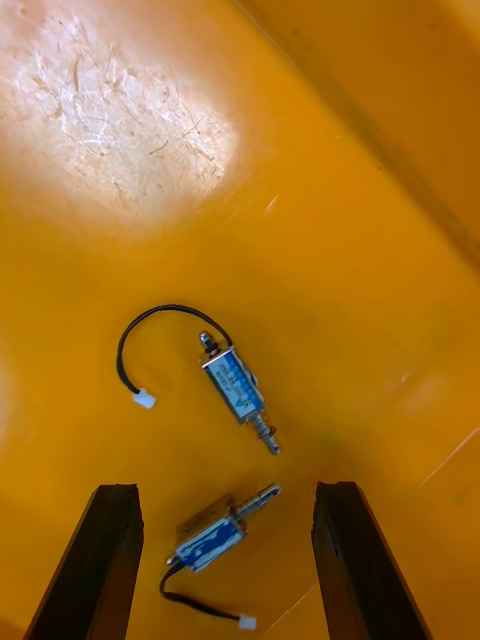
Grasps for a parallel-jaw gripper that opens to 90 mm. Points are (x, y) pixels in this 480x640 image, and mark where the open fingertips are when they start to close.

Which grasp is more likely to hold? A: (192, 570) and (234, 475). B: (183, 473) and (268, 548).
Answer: B

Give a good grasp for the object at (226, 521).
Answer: [[205, 483], [247, 541]]

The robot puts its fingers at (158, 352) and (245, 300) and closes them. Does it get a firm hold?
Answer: No

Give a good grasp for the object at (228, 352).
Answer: [[195, 399], [270, 355]]

